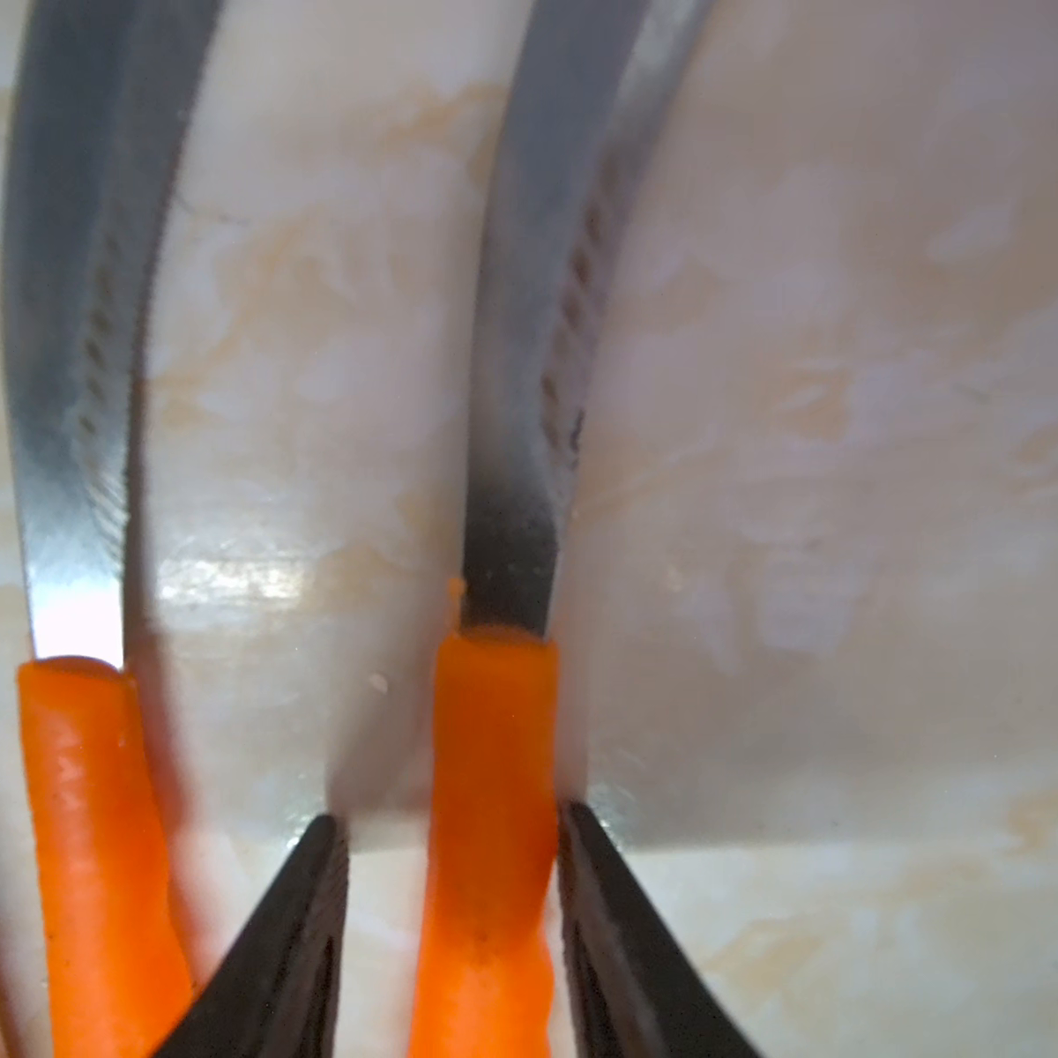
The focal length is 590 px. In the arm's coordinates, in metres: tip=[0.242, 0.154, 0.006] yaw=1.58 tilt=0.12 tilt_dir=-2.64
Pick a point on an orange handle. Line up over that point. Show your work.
Orange handle: at (122, 989)
Where the gripper would land: (456, 850)
Offset right in the picture ≈ -0.051 m
Offset up in the picture ≈ -0.018 m
Picture right, in the arm's axes = (cos(yaw), sin(yaw)) = (cos(1.58), sin(1.58)) = (-0.009, 1.000)
Picture up, in the arm's axes = (-sin(yaw), cos(yaw)) = (-1.000, -0.009)
Move = offset right × picture right + offset up × picture up = -0.051 × (-0.009, 1.000) + (-0.018) × (-1.000, -0.009) = (0.018, -0.051) m
Target = tip + move = (0.242, 0.154) + (0.018, -0.051) = (0.260, 0.103) m
Distance to move = √(0.018² + (-0.051)²) = 0.054 m
Lined up before the move (within 0.02 m)? 0.054 ≥ 0.02, so no
